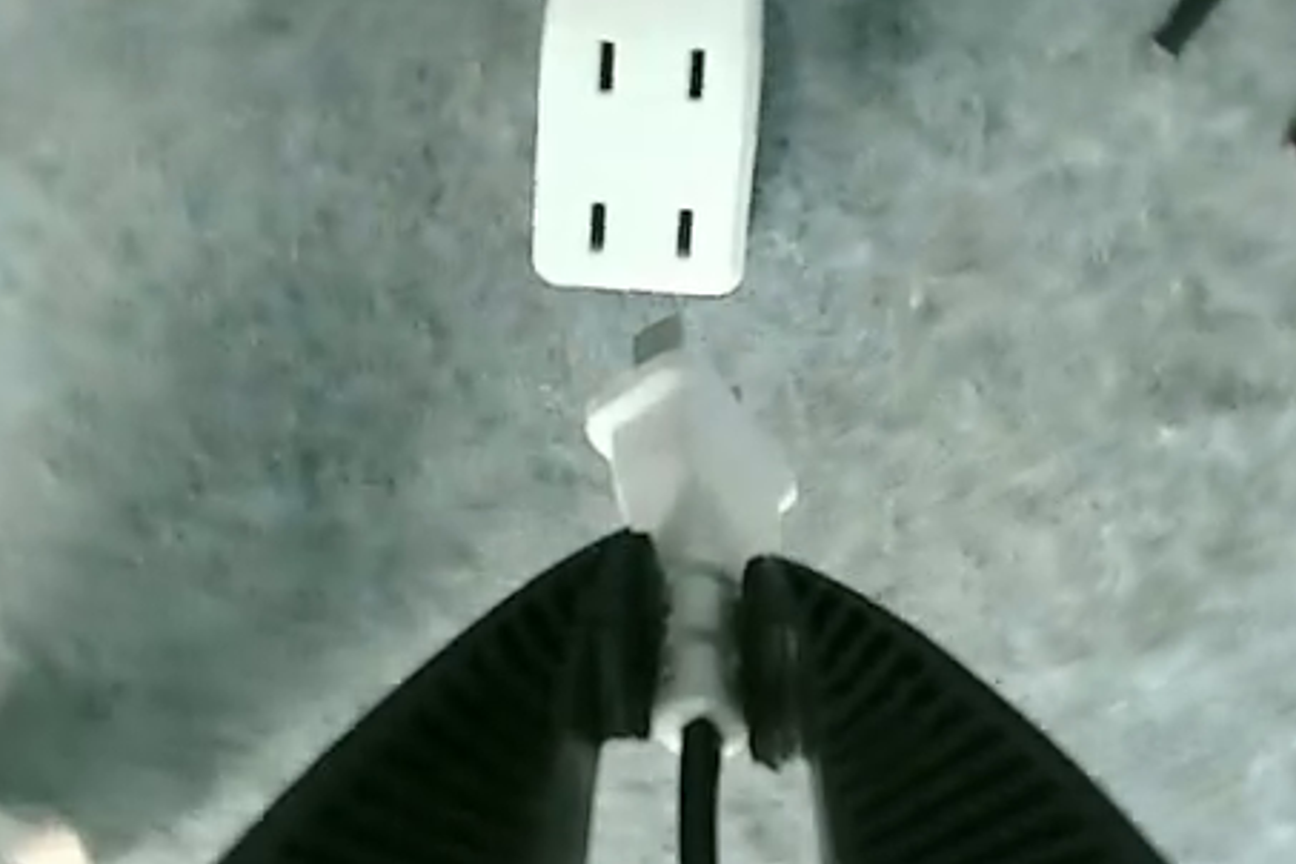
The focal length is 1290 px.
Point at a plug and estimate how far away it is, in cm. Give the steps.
Pixel: (648, 67)
Edges: (542, 73), (759, 87)
Size in the image = sqrt((759 - 542)^2 + (87 - 73)^2) = 217 px
Real size ≈ 2.9 cm
Distance from the camera = focal length * real size / size in the image = 1290 * 2.9 / 217 = 17.2 cm
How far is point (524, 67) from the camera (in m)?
0.186
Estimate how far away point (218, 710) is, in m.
0.213
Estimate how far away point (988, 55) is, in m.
0.195
